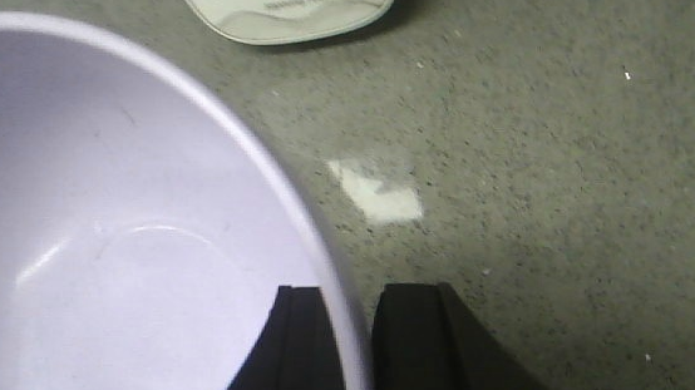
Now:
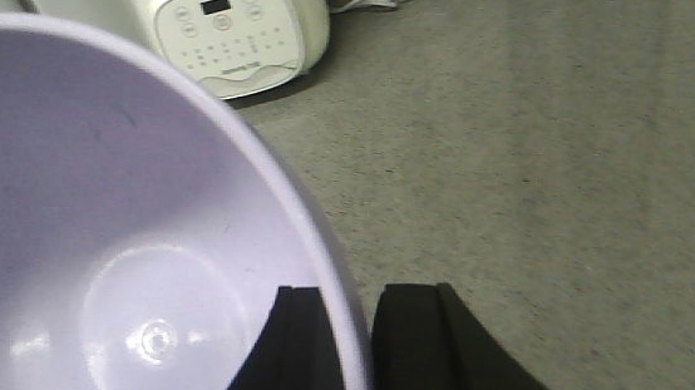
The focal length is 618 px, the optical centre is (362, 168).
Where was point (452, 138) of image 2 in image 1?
[646, 178]
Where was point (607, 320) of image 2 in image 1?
out of view
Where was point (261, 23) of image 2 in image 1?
out of view
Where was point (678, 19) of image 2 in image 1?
out of view
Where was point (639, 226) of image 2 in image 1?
out of view
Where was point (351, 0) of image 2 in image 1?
out of view
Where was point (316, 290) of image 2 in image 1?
on the gripper
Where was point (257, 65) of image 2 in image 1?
out of view
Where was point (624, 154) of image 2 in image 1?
out of view
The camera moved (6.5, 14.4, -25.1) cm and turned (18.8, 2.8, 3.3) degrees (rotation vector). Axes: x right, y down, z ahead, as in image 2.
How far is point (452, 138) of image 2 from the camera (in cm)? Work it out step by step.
Same point in image 1: (646, 178)
Lens distortion: small
Without the rotation = (646, 178) rotated by (-18.8, -2.8, -3.3) degrees = (631, 370)
Disparity in y = 370 - 138 = 232 px
Pixels from centre = 370 - 168 = 202 px
Depth = (focal length · move down - pixels from centre · move ahead) / disparity = (618 · 14.4 - 202 · (-25.1)) / 232 = (8899.2 - (-5070.2)) / 232 = 13969.4 / 232 = 60.2 cm
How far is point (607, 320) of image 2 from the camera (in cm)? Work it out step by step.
Same point in image 1: out of view, so can't triangulate
Depth by eye ≈ 42.2 cm
